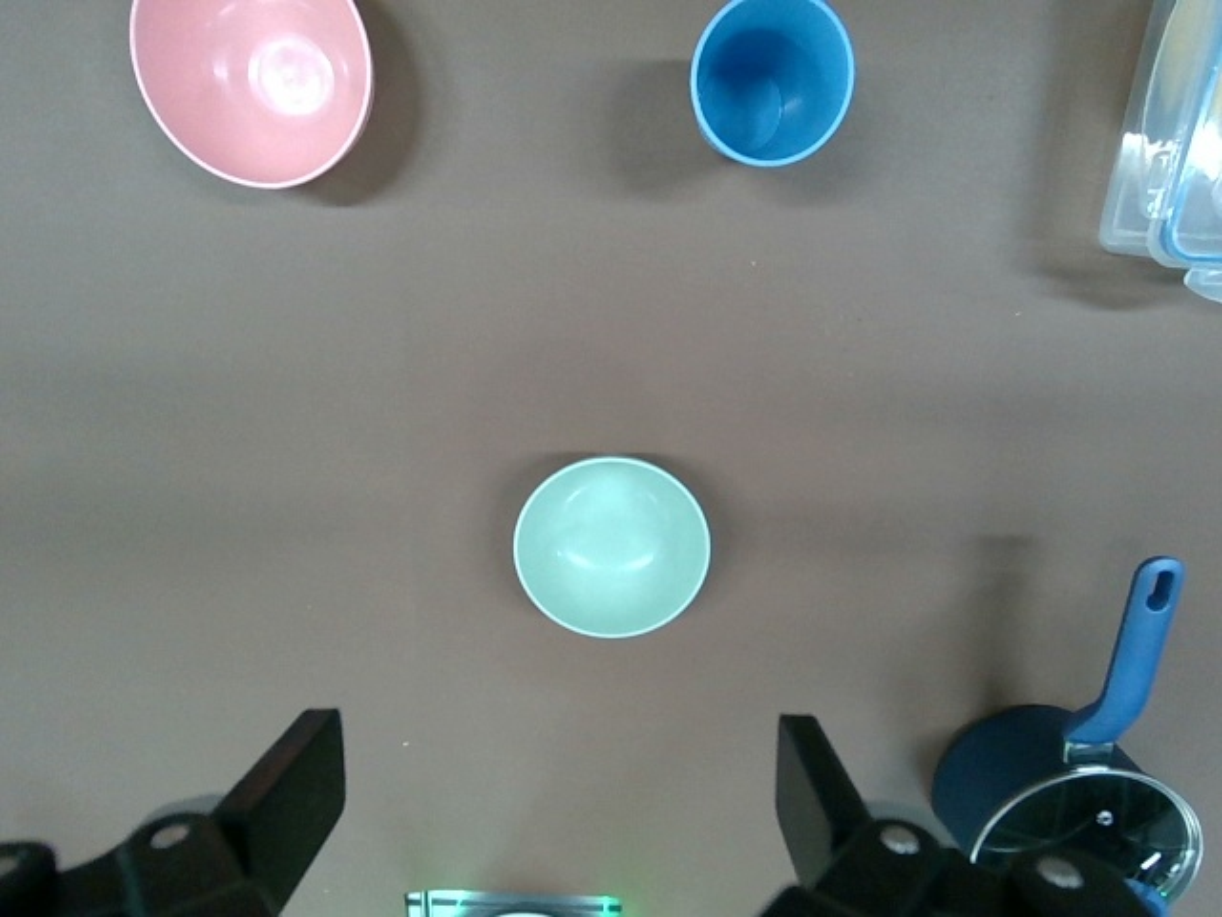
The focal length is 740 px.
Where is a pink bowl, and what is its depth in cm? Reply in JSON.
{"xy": [256, 85], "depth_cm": 46.5}
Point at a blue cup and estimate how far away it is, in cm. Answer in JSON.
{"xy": [774, 67], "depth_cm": 45.5}
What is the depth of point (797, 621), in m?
0.591
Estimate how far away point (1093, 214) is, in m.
0.499
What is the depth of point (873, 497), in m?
0.560
